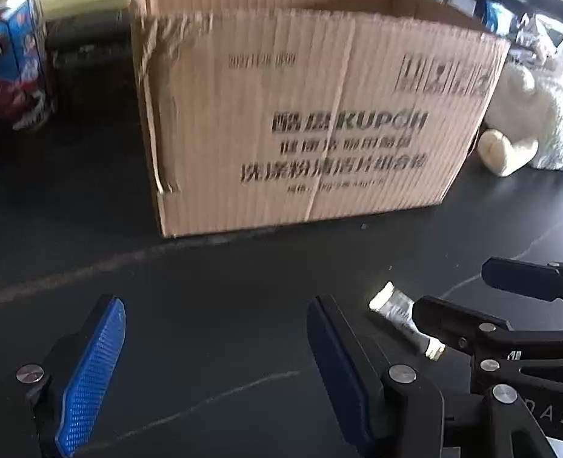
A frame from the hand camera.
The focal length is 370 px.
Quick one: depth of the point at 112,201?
262 mm.
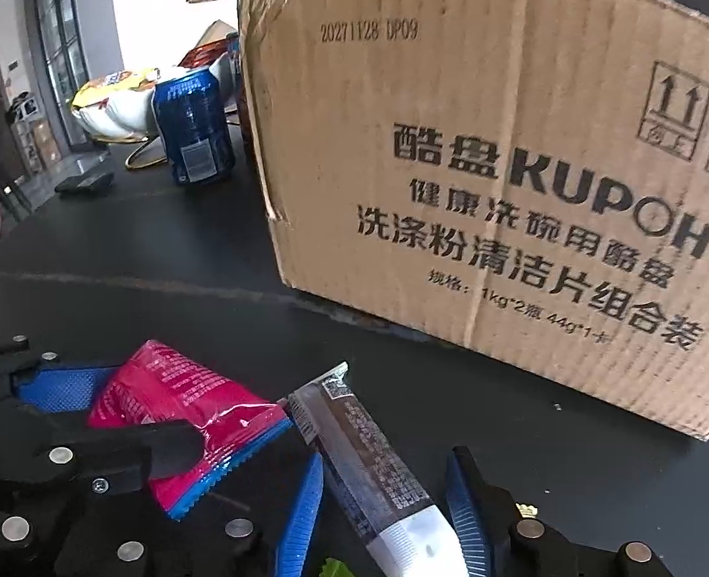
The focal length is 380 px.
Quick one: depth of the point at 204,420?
109 mm.
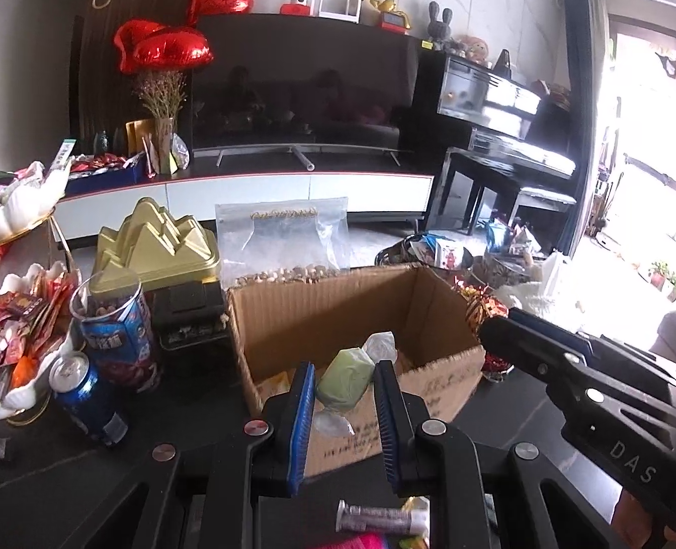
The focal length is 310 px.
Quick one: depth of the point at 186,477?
60 mm.
